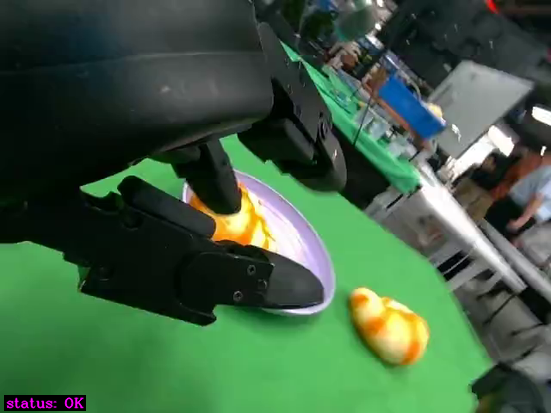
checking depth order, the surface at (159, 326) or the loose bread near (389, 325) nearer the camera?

the surface at (159, 326)

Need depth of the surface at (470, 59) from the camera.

about 210.2cm

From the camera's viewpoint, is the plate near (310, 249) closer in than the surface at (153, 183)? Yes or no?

no

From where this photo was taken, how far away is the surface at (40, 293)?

about 19.6cm

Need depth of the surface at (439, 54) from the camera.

about 218.8cm

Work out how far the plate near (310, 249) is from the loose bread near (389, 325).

about 12.5cm

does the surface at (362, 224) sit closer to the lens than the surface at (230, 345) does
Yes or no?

no

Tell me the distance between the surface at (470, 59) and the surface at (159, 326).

about 248.0cm

